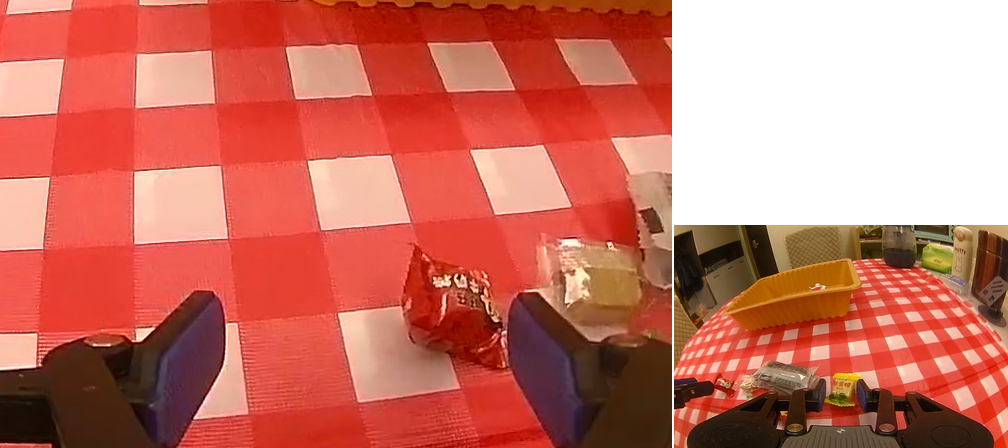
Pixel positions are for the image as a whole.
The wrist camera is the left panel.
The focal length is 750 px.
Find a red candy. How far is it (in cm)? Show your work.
Pixel: (454, 316)
Edge pixels: (441, 351), (472, 272)
Apparent size = √((472 − 441)² + (351 − 272)²) = 85 px
Real size ≈ 2.2 cm
Depth = focal length × real size ÷ apparent size = 750 × 2.2 ÷ 85 = 19.4 cm
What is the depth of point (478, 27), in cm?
29.7
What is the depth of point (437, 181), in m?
0.237
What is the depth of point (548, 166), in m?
0.248
